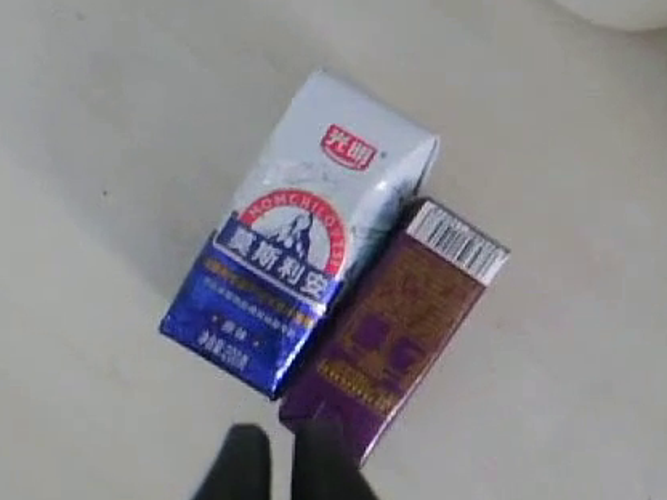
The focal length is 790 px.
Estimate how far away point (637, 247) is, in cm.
29.1
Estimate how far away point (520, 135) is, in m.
0.292
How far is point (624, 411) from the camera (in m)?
0.291
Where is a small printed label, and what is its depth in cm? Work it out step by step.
Location: (475, 254)
Opposite edges: (417, 215), (500, 270)
Size in pixels = sqrt((500 - 417)^2 + (270 - 215)^2) = 100 px
Physical size: about 3.1 cm
Depth = focal length * physical size / size in pixels = 790 * 3.1 / 100 = 24.5 cm
